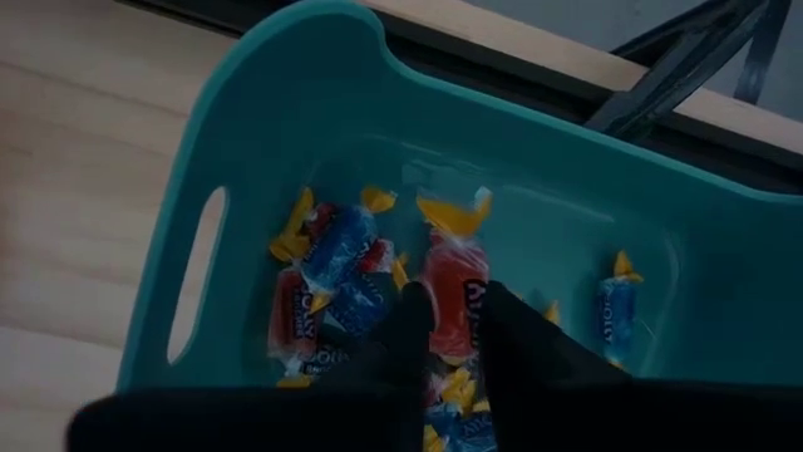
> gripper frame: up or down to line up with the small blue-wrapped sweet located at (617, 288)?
down
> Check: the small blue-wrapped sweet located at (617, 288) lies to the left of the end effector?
nope
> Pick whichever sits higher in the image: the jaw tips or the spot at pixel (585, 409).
the jaw tips
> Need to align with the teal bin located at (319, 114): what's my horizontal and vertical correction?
left 38 mm, then up 44 mm
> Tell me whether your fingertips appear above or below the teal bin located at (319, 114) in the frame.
below
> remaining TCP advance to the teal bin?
40 mm
